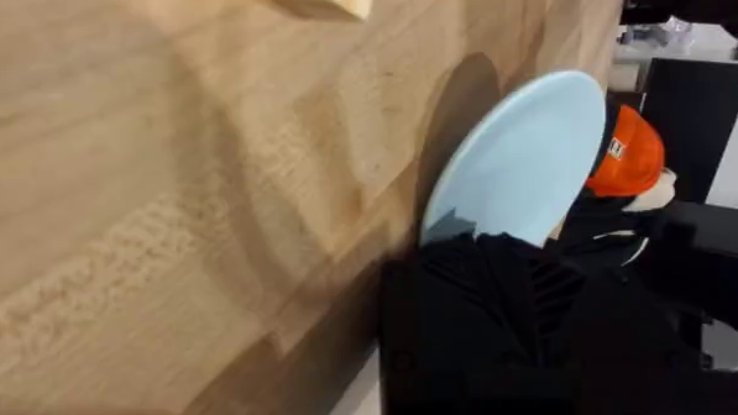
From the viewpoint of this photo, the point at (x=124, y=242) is 0.07 meters away.
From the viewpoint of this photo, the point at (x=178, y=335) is 0.09 meters away.
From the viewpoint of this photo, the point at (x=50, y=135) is 0.06 meters away.
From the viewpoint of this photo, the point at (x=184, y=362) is 0.09 meters away.
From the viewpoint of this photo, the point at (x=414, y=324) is 0.14 meters away.
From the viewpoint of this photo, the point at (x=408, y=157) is 0.16 meters away.
